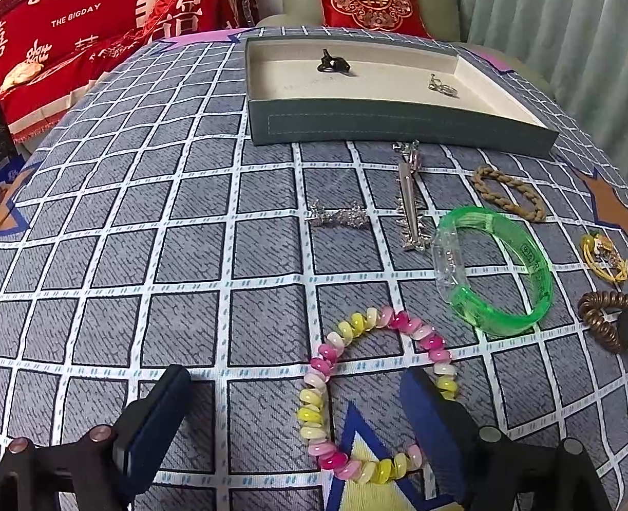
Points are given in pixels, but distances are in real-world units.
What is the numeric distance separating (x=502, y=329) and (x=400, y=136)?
15.7 centimetres

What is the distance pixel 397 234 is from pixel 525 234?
0.272 ft

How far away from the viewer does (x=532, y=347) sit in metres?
0.13

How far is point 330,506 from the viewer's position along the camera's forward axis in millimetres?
87

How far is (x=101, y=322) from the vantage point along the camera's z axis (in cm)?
12.5

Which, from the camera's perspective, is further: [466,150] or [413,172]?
[466,150]

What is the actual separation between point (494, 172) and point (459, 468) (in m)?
0.22

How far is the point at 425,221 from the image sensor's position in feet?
0.58

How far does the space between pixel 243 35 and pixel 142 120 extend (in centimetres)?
33.8

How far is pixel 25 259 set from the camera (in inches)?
5.64

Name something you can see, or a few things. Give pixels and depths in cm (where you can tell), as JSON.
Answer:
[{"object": "green bangle", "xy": [544, 272]}, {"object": "grey-green box", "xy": [395, 126], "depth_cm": 21.4}]

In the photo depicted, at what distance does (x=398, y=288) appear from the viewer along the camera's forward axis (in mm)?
147

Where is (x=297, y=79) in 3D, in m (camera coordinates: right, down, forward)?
(-0.015, -0.182, 0.290)

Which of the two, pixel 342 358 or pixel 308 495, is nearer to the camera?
pixel 308 495

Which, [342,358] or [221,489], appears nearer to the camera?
[221,489]

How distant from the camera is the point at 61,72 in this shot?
0.74 metres

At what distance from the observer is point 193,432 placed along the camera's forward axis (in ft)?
0.33

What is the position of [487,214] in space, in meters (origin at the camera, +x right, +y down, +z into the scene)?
(0.104, -0.026, 0.168)
